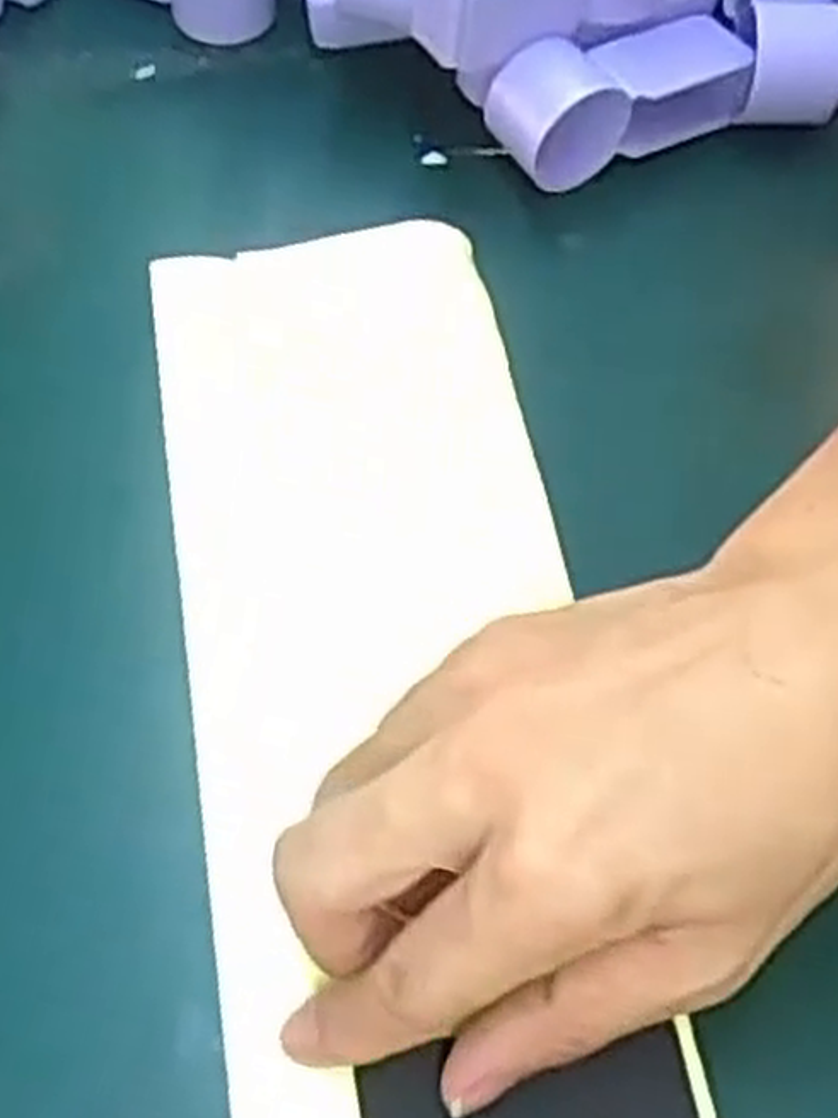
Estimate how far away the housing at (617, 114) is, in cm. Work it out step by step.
Edge pixels: (494, 140), (741, 40)
Real size ≈ 8.9 cm
Size in the image = √((741 − 494)² + (140 − 40)²) = 266 px
Focal length ≈ 1340 px
Depth = focal length × real size / size in the image = 1340 × 8.9 / 266 = 44.8 cm
